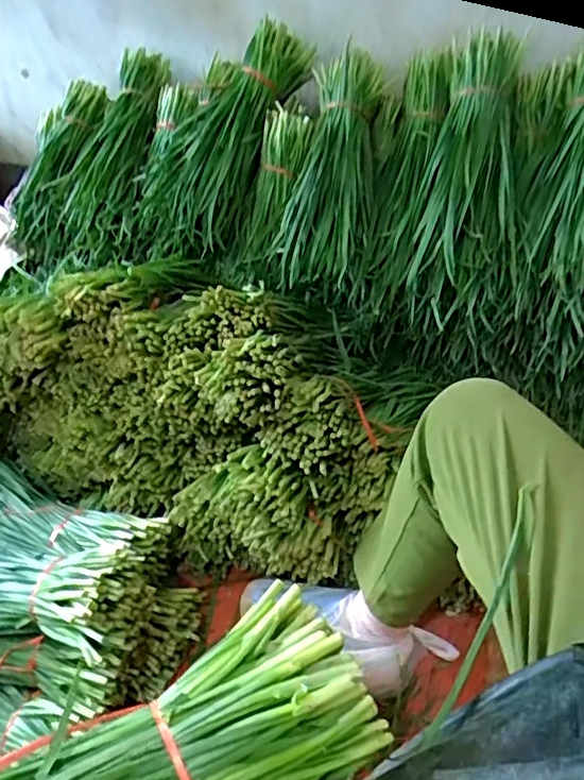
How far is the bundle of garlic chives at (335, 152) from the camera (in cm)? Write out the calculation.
Endpoints: (366, 52), (308, 288)
Real size ≈ 41.2 cm
Apparent size = √((366 − 308)² + (288 − 52)²) = 243 px
Focal length ≈ 590 px
Distance from the camera = focal length × real size / apparent size = 590 × 41.2 / 243 = 100.0 cm
